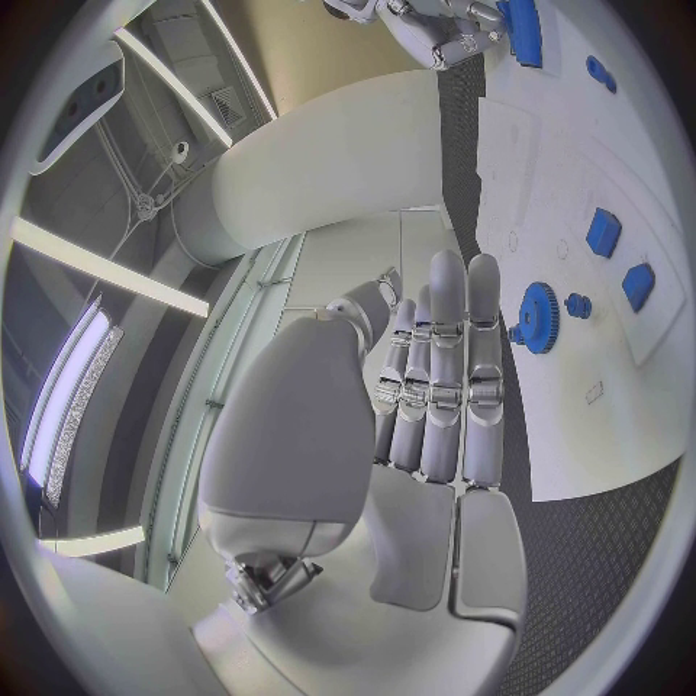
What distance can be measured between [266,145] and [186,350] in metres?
1.21

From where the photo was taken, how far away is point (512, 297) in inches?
8.27

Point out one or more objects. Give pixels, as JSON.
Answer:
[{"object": "gear", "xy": [538, 318]}]

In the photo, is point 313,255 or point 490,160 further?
point 313,255

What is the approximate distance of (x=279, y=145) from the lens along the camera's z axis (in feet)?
2.77

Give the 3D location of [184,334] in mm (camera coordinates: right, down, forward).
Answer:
(-1300, -99, 1229)

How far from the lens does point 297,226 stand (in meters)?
1.23

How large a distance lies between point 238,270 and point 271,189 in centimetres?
90.7

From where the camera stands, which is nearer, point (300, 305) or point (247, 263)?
point (300, 305)

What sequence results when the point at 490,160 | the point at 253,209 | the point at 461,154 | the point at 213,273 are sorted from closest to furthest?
the point at 490,160
the point at 461,154
the point at 253,209
the point at 213,273

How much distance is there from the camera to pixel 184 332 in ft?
4.07

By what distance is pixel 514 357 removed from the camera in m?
0.22

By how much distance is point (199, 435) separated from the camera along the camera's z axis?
3.641 ft

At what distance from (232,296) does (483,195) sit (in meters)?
1.91

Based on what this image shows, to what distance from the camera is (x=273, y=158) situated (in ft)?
2.97

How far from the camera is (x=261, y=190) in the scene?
1053mm

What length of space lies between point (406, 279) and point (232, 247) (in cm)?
146.1

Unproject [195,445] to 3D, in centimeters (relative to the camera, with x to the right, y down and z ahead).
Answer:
(-108.6, 53.7, 106.6)
